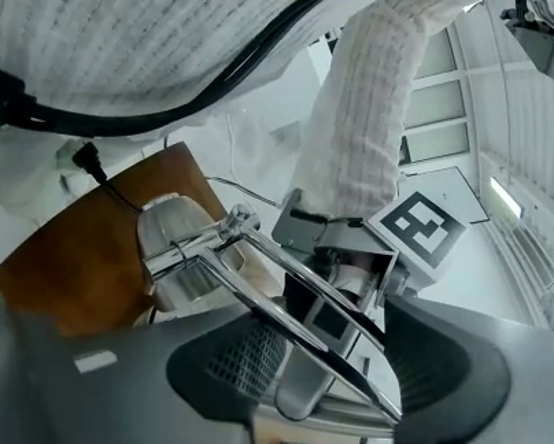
How far is pixel (517, 121) from me, looking through this camera? No need to be exact. 139 cm
How much distance separates the camera from pixel (494, 62)? No need to be exact. 135 cm
How far is it from pixel (517, 145) over to pixel (429, 84)? No need to be exact. 212 cm
